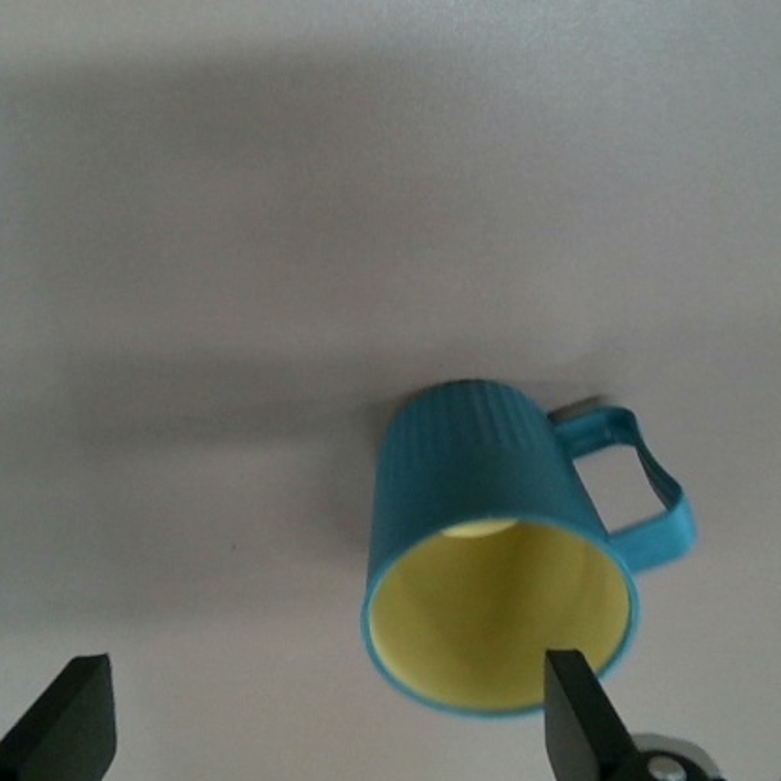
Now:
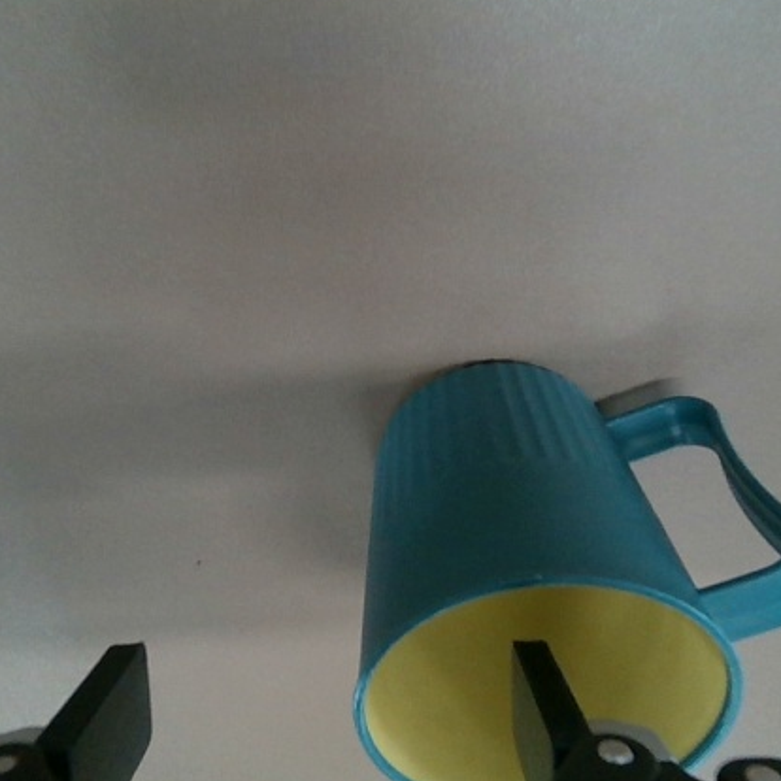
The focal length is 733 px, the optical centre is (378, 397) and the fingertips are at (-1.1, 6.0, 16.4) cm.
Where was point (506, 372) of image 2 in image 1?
[476, 388]
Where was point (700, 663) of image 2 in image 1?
[613, 590]
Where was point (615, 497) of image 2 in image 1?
[555, 473]
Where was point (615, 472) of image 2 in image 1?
[556, 457]
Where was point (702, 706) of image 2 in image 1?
[613, 623]
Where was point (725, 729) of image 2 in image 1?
[629, 641]
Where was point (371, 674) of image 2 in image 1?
[374, 591]
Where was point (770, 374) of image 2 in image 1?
[681, 388]
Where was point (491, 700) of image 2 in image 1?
[459, 621]
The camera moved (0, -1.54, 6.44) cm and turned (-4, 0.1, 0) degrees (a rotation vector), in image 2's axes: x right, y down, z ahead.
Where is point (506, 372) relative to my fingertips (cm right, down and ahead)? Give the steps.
In image 1: (476, 388)
Lens distortion: small
Corrected for the turn = (476, 388) rotated by (4, -0.1, 0) degrees = (475, 337)
Disparity in y = 337 - 372 = -35 px
Pixels from centre = 337 - 397 = -60 px
Depth = (focal length * move down - pixels from centre * move ahead) / disparity = (733 * (-1.54) - (-60) * 6.44) / (-35) = (-1128.82 - (-386.4)) / (-35) = -742.42 / (-35) = 21.2 cm
Right of the camera = (x - centre x) * depth / focal length = (506 - 378) * 21.2 / 733 = 3.7 cm
Down from the camera = (y - centre y) * depth / focal length = (372 - 397) * 21.2 / 733 = -0.7 cm
Offset = (right, down, depth) - fingertips = (3.7, -0.7, 21.2) - (-1.1, 6.0, 16.4) = (4.8, -6.7, 4.8) cm
Between the fingers? no
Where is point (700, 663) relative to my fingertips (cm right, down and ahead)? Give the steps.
In image 1: (613, 590)
Lens distortion: small
Corrected for the turn = (613, 590) rotated by (4, -0.1, 0) degrees = (608, 536)
Disparity in y = 536 - 663 = -127 px
Pixels from centre = 536 - 397 = 139 px
Depth = (focal length * move down - pixels from centre * move ahead) / disparity = (733 * (-1.54) - 139 * 6.44) / (-127) = (-1128.82 - 895.16) / (-127) = -2023.98 / (-127) = 15.9 cm
Right of the camera = (x - centre x) * depth / focal length = (700 - 378) * 15.9 / 733 = 7.0 cm
Down from the camera = (y - centre y) * depth / focal length = (663 - 397) * 15.9 / 733 = 5.8 cm
Offset = (right, down, depth) - fingertips = (7.0, 5.8, 15.9) - (-1.1, 6.0, 16.4) = (8.1, -0.2, -0.5) cm
Between the fingers? no
